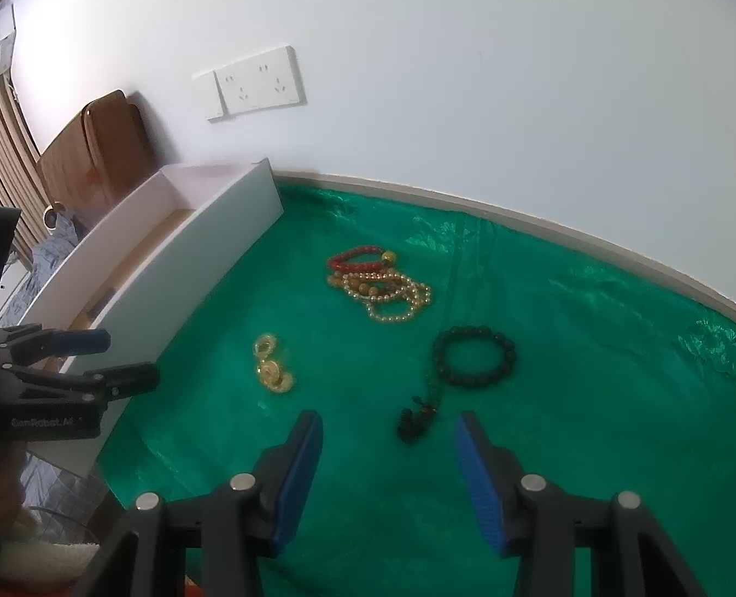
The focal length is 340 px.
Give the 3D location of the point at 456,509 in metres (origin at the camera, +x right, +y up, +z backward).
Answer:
(0.066, -0.159, -0.213)

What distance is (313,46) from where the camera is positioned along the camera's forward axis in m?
0.333

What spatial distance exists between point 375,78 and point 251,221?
258 millimetres

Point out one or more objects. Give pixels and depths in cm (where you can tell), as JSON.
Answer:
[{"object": "white box", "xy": [173, 273], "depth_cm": 35.6}, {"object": "red bead bracelet", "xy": [357, 258]}, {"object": "tassel", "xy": [472, 358], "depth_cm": 30.0}]

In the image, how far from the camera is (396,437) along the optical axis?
262mm

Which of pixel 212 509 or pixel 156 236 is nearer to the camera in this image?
pixel 212 509

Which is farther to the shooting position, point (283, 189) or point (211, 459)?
point (283, 189)

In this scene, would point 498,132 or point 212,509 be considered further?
point 498,132

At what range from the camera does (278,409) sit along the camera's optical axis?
0.293 metres

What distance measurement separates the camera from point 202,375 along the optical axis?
12.98 inches

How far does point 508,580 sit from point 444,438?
0.437 ft

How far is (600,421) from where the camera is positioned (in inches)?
9.21

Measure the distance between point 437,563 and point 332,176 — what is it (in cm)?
48.9

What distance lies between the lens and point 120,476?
0.838 feet

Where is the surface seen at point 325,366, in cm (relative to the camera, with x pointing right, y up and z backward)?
(-4.2, -6.5, -31.9)

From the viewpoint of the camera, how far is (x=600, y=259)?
318mm

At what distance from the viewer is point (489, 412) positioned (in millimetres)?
262

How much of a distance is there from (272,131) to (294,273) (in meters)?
0.247
